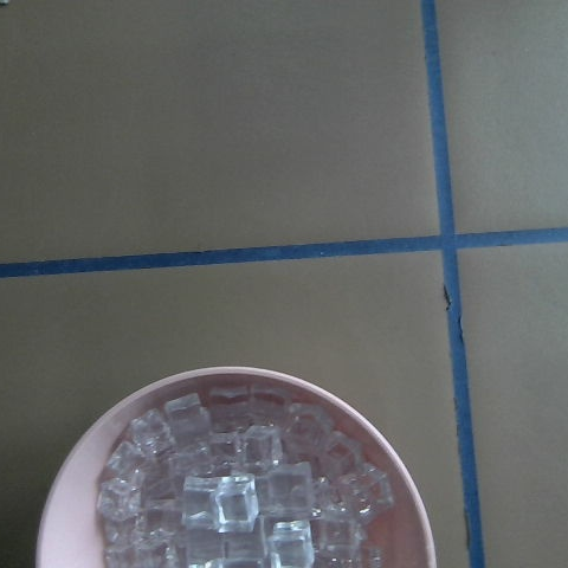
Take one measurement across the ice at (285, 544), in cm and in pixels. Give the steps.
True size ≈ 2.4 cm
Opposite edges: (269, 544), (311, 544)
Apparent size = 311 − 269 = 42 px
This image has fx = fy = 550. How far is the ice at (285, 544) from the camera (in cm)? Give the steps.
Distance = focal length × true size / apparent size = 550 × 2.4 / 42 = 31.4 cm
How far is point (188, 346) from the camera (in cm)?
38.2
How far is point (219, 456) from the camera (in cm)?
32.5
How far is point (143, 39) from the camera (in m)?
0.397
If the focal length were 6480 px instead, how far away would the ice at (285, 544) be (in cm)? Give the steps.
Distance = focal length × true size / apparent size = 6480 × 2.4 / 42 = 370.3 cm
